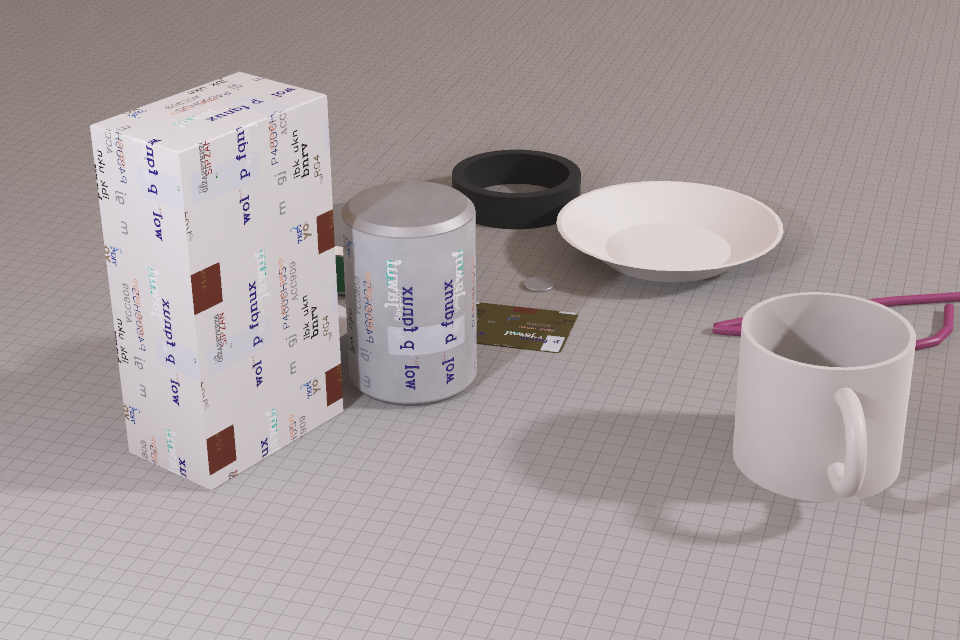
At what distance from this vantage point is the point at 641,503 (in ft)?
2.778

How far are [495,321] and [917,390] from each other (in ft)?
0.842

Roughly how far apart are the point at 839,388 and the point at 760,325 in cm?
7.7

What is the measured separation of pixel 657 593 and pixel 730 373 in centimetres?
22.3

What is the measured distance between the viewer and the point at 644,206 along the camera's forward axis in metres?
1.163

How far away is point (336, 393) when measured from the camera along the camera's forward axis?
0.922 meters

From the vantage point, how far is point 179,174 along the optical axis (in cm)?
78.1

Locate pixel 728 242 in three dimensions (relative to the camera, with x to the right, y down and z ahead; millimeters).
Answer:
(168, -53, 1125)

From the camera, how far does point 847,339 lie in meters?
0.894

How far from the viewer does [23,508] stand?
33.35 inches

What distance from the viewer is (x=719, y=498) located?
850mm

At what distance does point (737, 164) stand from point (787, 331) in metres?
0.391

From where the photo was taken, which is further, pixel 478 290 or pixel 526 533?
pixel 478 290

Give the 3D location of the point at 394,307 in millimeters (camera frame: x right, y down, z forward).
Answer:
(-47, -7, 906)

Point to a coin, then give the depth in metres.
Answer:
(539, 284), 1.074 metres

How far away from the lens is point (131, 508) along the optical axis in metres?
0.846

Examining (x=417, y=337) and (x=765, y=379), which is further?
(x=417, y=337)

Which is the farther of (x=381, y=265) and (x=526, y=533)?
(x=381, y=265)
